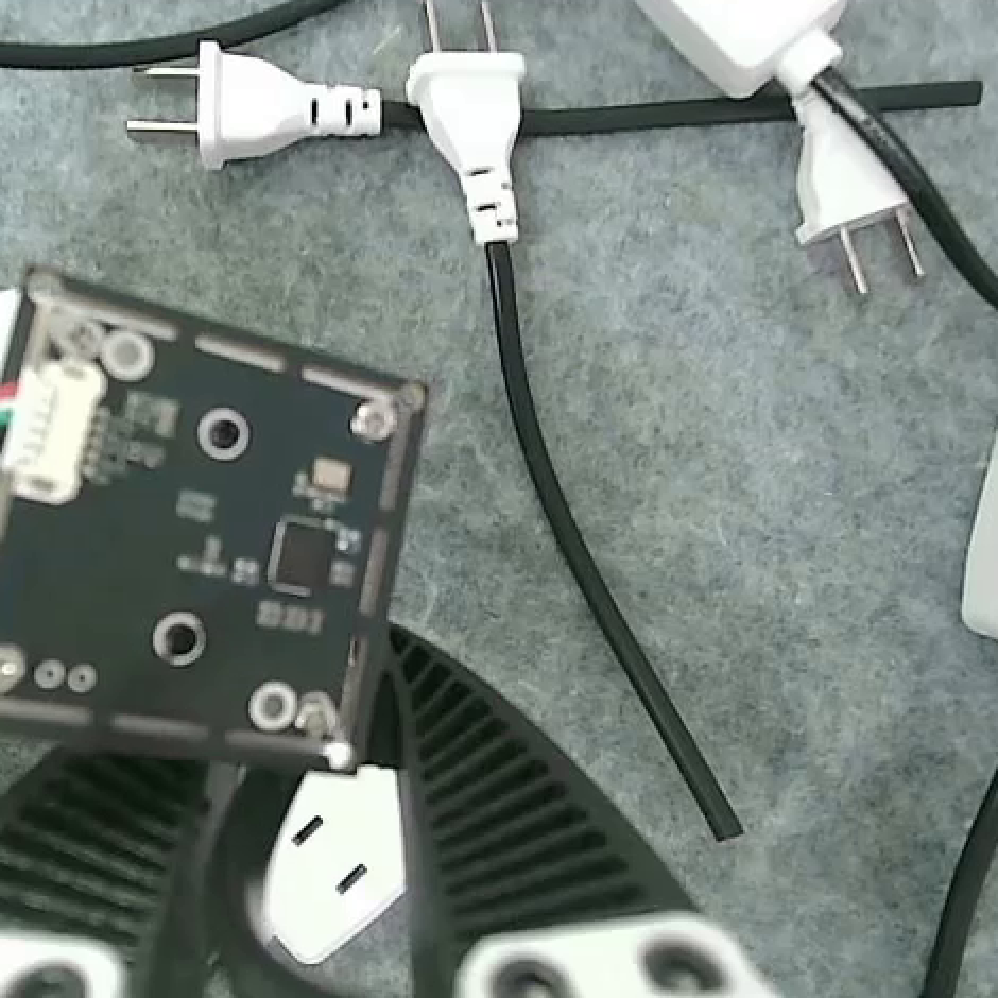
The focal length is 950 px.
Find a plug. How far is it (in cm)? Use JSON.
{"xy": [253, 107], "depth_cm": 20.0}
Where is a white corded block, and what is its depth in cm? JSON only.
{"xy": [334, 880], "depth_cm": 18.0}
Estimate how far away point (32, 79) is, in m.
0.212
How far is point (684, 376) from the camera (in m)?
0.208
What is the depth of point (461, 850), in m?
0.090
